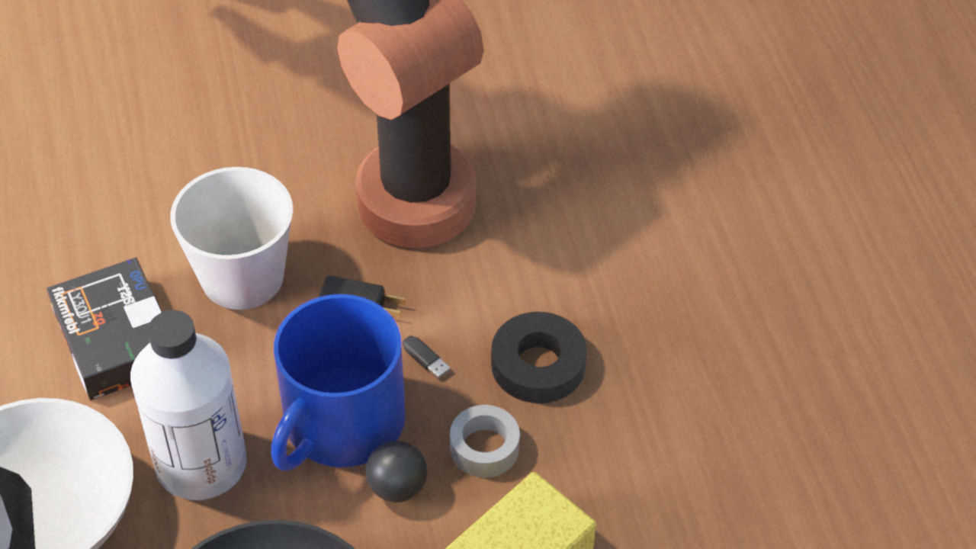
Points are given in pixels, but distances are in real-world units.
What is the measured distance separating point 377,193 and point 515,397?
20.3cm

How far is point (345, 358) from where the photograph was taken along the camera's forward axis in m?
1.263

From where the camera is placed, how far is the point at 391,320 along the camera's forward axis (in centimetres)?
119.4

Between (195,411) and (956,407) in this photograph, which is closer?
(195,411)

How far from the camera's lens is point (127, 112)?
1.441 meters

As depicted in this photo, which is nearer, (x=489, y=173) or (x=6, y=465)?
(x=6, y=465)

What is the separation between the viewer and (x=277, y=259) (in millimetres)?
1277

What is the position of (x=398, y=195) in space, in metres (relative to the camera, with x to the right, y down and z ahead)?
(-0.070, -0.061, 1.331)

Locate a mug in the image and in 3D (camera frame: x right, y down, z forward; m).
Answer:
(335, 363), at (-0.112, 0.066, 1.266)

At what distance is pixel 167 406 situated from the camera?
1.117 metres

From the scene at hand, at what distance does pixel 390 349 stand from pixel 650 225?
26.2cm

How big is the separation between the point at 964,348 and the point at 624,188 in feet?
0.969

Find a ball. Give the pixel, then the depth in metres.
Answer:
(396, 471), 1.172 metres

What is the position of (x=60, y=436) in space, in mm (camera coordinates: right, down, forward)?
(-302, 114, 1211)

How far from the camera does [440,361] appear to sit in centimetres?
127.2

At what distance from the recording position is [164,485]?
1205 mm

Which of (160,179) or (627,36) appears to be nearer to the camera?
(160,179)

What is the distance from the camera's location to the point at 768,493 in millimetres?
1209

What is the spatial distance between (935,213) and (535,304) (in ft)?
1.103
